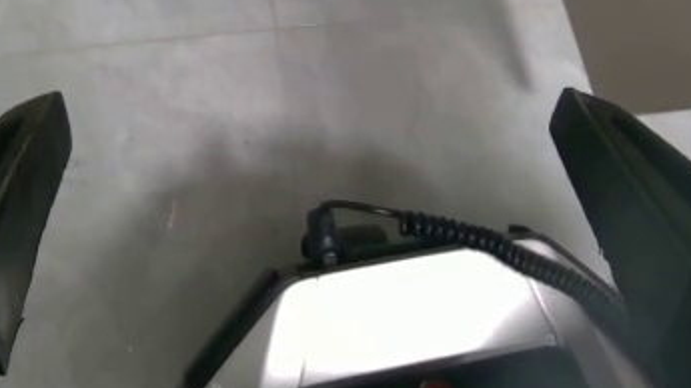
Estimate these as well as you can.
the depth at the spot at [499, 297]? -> Its depth is about 23.4 in.
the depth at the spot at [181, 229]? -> Its depth is about 30.0 in.
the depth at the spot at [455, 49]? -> Its depth is about 33.3 in.
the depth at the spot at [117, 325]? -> Its depth is about 29.4 in.
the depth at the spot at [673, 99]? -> Its depth is about 26.1 in.
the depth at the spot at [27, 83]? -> Its depth is about 27.8 in.
